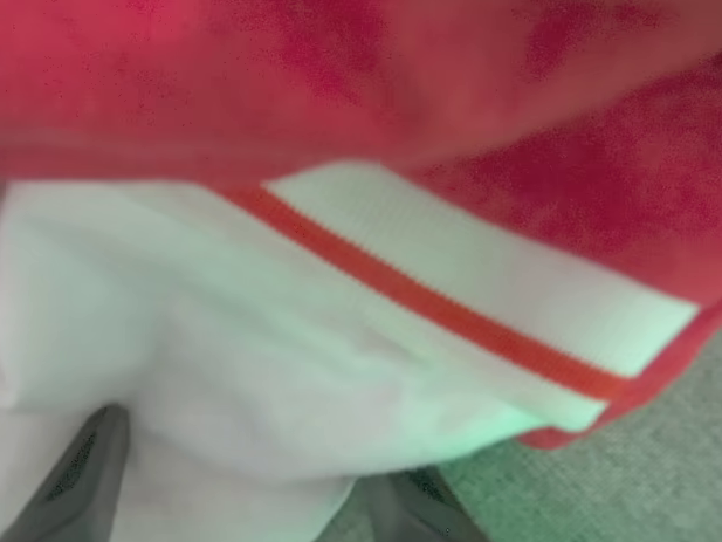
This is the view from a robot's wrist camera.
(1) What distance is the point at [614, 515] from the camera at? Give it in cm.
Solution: ~9.5cm
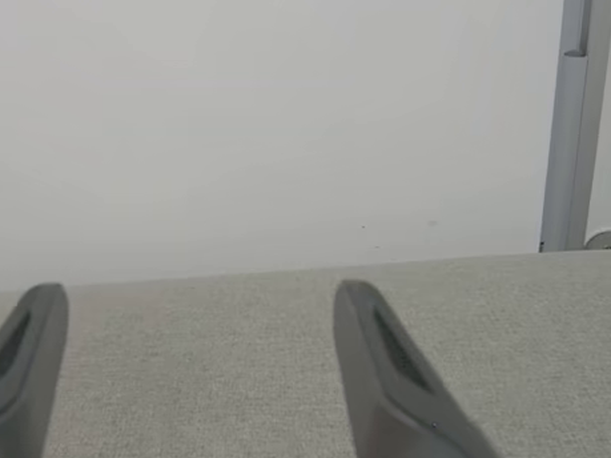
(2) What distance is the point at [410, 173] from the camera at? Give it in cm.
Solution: ~64.2cm
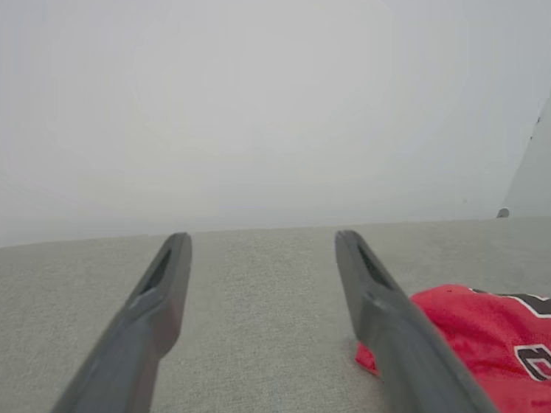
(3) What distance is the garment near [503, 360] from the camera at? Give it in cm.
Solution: ~26.0cm
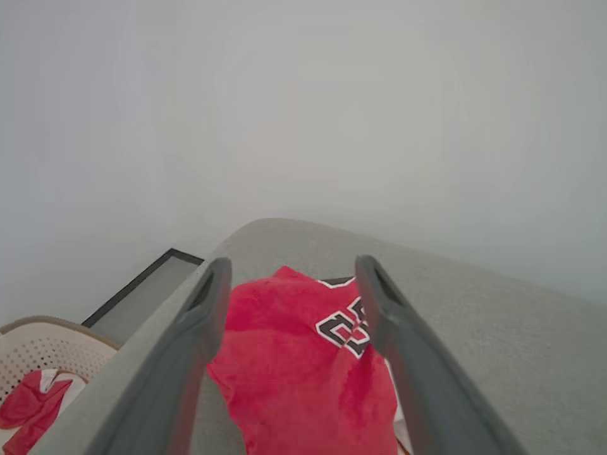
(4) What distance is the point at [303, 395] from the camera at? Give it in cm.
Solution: ~20.3cm
